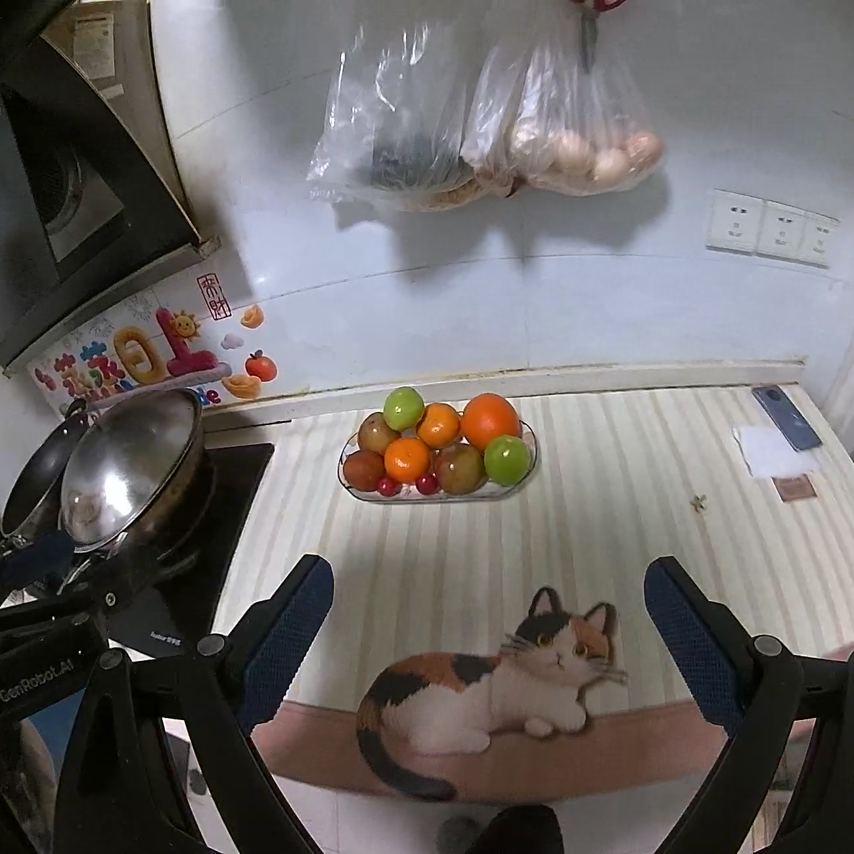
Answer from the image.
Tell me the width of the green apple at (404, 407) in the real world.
5.6 centimetres
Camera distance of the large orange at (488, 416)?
52.2 centimetres
